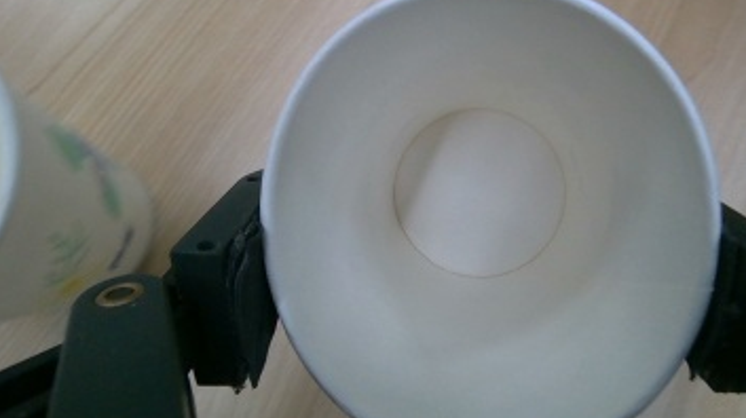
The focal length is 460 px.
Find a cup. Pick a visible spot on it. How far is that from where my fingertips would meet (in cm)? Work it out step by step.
Where the fingertips would meet: at (449, 218), depth: about 11.4 cm
Cup: at (478, 188), depth: about 12.7 cm
Ahead = object depth - fingertip depth = 12.7 - 11.4 = 1.3 cm
Right of the fingertips: about 0.9 cm
Down from the fingertips: about -0.7 cm
Total distance = sqrt(ahead^2 + right^2 + down^2) = sqrt(1.3^2 + 0.9^2 + (-0.7)^2) = 1.7 cm
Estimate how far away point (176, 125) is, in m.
0.174
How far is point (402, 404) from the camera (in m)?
0.078
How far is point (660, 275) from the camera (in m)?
0.081
